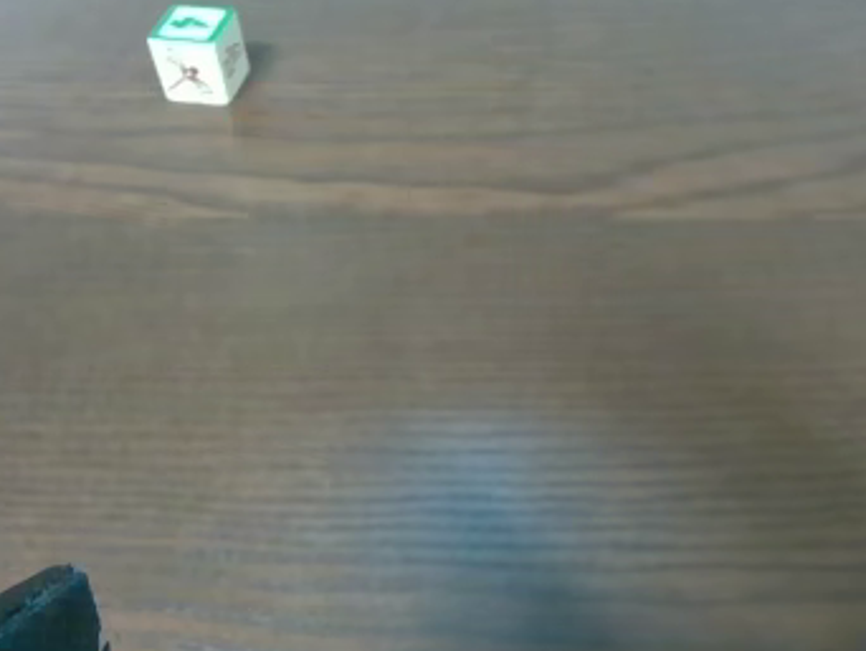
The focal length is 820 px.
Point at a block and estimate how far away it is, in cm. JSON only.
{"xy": [196, 41], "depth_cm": 33.4}
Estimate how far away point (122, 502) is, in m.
0.24
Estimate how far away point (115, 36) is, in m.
0.39
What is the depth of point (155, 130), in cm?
34.6
